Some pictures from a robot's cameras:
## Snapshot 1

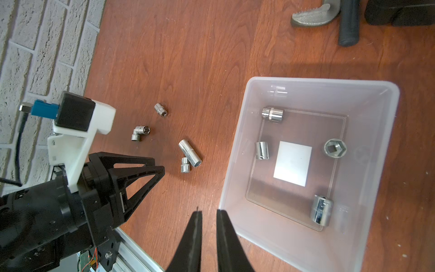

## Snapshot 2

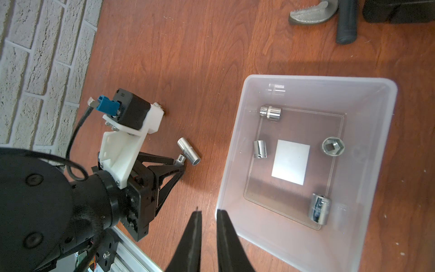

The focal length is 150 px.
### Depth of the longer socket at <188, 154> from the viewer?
approx. 25.2 centimeters

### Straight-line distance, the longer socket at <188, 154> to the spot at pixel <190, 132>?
approx. 4.0 centimeters

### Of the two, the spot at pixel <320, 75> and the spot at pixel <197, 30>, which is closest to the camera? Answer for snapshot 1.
the spot at pixel <320, 75>

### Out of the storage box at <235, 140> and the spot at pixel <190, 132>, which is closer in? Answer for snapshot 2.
the storage box at <235, 140>

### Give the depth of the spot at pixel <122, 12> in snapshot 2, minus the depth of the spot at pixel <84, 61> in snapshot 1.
-10.5 centimeters

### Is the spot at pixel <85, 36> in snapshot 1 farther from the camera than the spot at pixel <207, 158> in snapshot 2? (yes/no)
yes

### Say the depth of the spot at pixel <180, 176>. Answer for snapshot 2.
approx. 25.9 centimeters

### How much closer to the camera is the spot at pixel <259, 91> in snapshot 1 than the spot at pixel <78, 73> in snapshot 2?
37.8 centimeters

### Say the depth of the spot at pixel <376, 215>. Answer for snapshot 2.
approx. 15.3 centimeters

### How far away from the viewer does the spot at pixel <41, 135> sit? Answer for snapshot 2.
approx. 49.0 centimeters

